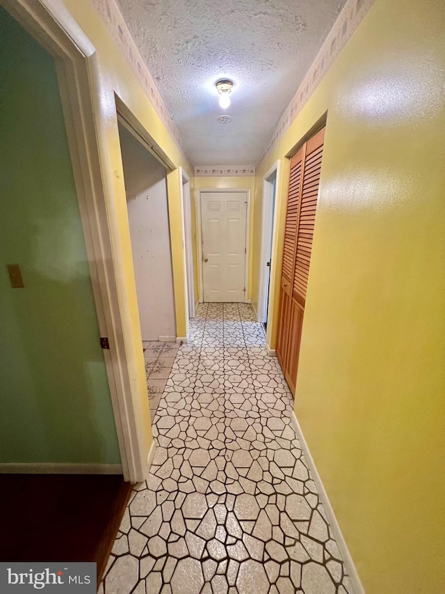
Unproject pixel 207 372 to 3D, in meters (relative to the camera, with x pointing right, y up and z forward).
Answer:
(-0.15, -0.76, 2.20)

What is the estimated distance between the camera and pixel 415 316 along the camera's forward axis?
24.6 inches

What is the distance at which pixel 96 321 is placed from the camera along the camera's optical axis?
1.02 m

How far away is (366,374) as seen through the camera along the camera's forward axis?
829mm

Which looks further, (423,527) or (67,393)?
(67,393)

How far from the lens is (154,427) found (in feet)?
5.23

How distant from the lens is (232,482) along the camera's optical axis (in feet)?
4.12

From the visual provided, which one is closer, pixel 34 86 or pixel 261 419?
pixel 34 86

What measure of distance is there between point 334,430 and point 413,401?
556 millimetres

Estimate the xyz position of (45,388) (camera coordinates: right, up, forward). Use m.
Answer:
(-0.92, -0.47, 1.14)

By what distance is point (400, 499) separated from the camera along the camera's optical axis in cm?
67

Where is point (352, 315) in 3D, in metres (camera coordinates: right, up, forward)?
(0.55, -0.08, 0.92)

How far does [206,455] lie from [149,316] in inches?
68.5

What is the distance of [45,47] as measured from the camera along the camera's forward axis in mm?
691

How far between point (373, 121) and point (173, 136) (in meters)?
1.84

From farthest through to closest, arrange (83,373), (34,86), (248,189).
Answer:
(248,189), (83,373), (34,86)

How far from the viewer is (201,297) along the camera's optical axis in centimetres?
405

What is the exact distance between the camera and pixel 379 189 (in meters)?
0.76

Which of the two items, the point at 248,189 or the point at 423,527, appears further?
the point at 248,189

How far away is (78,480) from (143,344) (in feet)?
5.15

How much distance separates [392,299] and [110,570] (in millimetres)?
1560

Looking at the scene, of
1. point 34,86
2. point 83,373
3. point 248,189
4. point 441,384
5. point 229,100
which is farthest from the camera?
point 248,189

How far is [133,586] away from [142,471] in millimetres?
404
